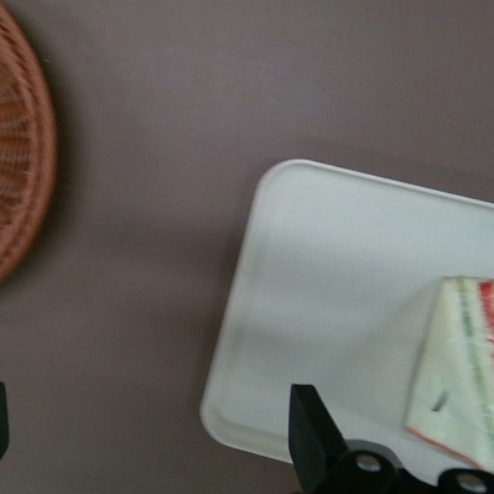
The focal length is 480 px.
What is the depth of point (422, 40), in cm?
36.7
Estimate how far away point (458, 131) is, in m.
0.375
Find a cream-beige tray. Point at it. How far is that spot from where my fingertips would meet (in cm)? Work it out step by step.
Where the fingertips would meet: pixel (152, 389), depth ≈ 16.3 cm
Cream-beige tray: pixel (332, 268), depth ≈ 40.6 cm
Ahead = object depth − fingertip depth = 40.6 − 16.3 = 24.3 cm
Right of the fingertips ≈ 13.4 cm
Down from the fingertips ≈ -2.5 cm
Total distance = √(ahead² + right² + down²) = √(24.3² + 13.4² + (-2.5)²) = 27.9 cm
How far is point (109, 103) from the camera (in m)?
0.407
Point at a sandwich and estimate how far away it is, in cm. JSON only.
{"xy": [476, 378], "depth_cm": 34.3}
